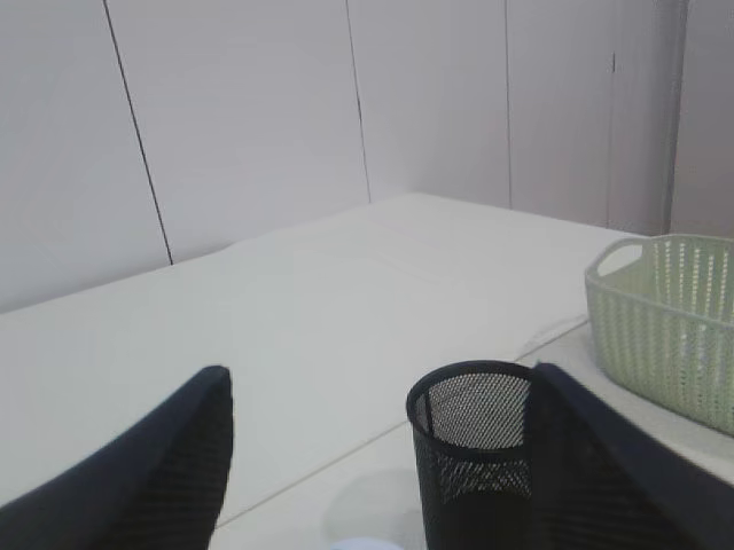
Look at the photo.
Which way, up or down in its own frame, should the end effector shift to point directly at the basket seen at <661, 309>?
Down

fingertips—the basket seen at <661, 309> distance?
Roughly 33.9 centimetres

